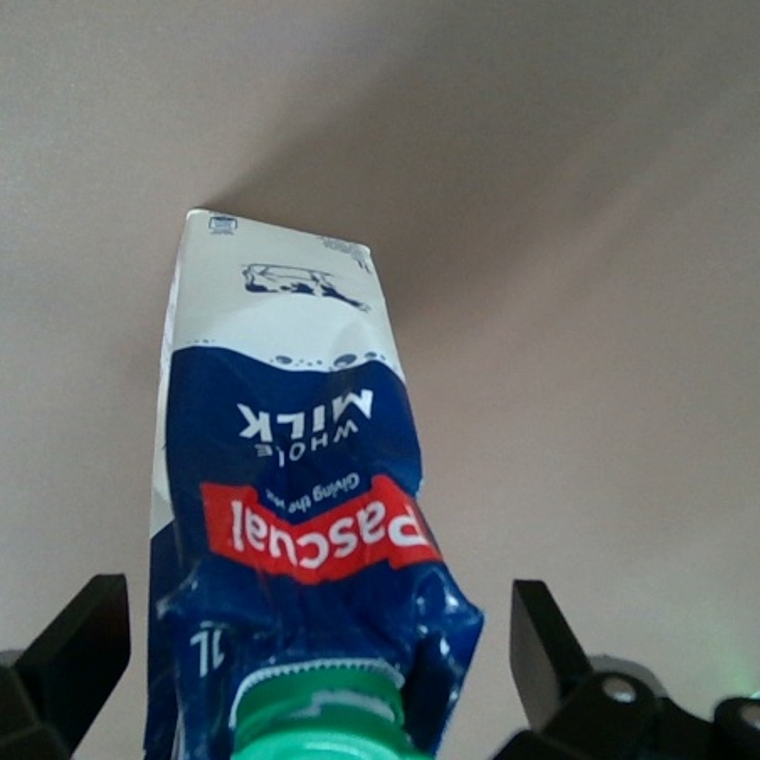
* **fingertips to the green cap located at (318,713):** 6 cm
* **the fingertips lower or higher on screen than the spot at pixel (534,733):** higher
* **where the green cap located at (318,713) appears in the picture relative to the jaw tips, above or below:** below
